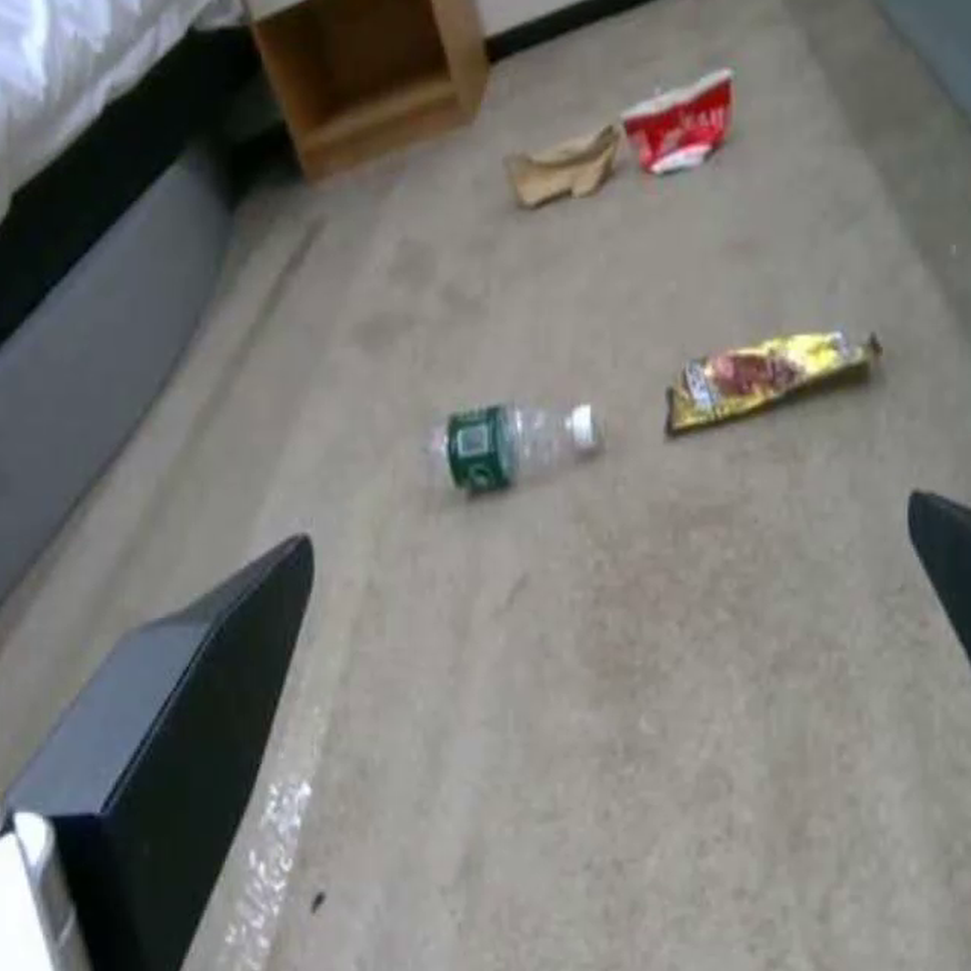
> what's the real distance the paper located at (566,165) to the bottle located at (516,446)
Round it.
approximately 0.55 m
> What is the distance between the camera and the bottle located at (516,446)? Round it.
approximately 0.76 m
> Measure longest side of the paper located at (566,165). Round it.
approximately 0.17 m
